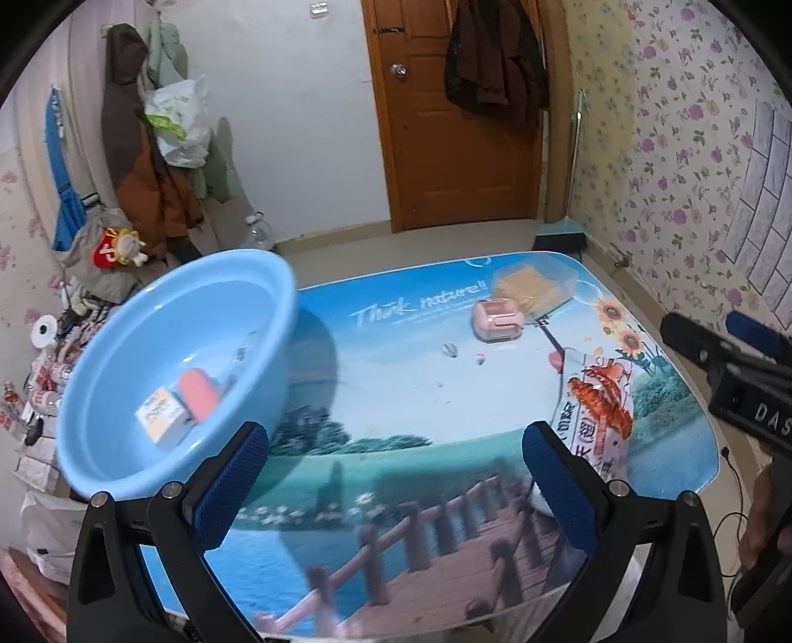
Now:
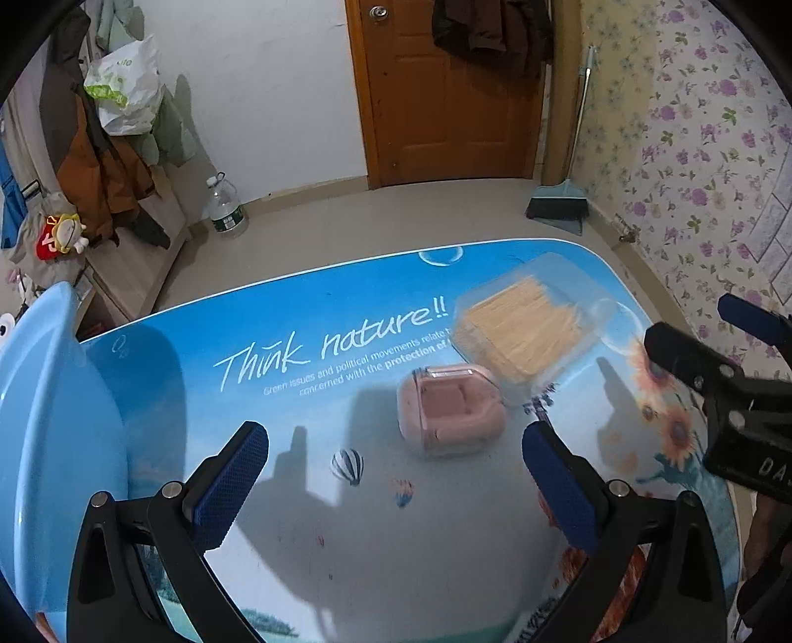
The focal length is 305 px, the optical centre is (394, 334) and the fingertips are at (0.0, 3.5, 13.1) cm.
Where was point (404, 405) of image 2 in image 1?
[475, 317]
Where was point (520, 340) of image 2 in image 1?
[528, 293]
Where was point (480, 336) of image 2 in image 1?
[508, 292]
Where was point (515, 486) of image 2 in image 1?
[535, 355]
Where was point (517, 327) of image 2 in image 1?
[526, 287]
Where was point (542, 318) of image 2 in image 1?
[539, 285]
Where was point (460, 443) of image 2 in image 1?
[507, 330]
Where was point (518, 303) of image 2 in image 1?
[525, 277]
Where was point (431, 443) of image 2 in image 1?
[493, 330]
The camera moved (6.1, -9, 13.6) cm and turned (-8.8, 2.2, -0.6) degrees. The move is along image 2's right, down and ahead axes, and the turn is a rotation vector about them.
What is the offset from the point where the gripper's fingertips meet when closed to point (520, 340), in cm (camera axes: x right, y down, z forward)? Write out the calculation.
In image 1: (528, 293)
Lens distortion: small
With the camera's turn undone = (528, 293) rotated by (8.8, -2.2, 0.6) degrees = (519, 246)
Shift in y = 246 - 340 = -94 px
Pixels from centre = 246 - 334 = -88 px
Depth = (focal length * move down - pixels from centre * move ahead) / shift = (305 * (-9) - (-88) * 13.6) / (-94) = (-2745 - (-1196.8)) / (-94) = -1548.2 / (-94) = 16.5 cm
Right of the camera: about 7.2 cm
Down from the camera: about 0.3 cm
From the fingertips = (right, down, depth) - fingertips = (7.2, 0.3, 16.5) - (0.0, 3.5, 13.1) = (7.2, -3.2, 3.4) cm
If I closed now, would that point be between the fingertips? no
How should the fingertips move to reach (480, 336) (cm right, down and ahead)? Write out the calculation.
In image 1: (508, 292)
Lens distortion: small
With the camera's turn undone = (508, 292) rotated by (8.8, -2.2, 0.6) degrees = (499, 245)
Shift in y = 245 - 336 = -91 px
Pixels from centre = 245 - 334 = -89 px
Depth = (focal length * move down - pixels from centre * move ahead) / shift = (305 * (-9) - (-89) * 13.6) / (-91) = (-2745 - (-1210.4)) / (-91) = -1534.6 / (-91) = 16.9 cm
Right of the camera = (x - centre x) * depth / focal length = (480 - 394) * 16.9 / 305 = 4.8 cm
Down from the camera = (y - centre y) * depth / focal length = (336 - 334) * 16.9 / 305 = 0.1 cm
From the fingertips = (right, down, depth) - fingertips = (4.8, 0.1, 16.9) - (0.0, 3.5, 13.1) = (4.8, -3.4, 3.8) cm
If I closed now, would that point be between the fingertips? no
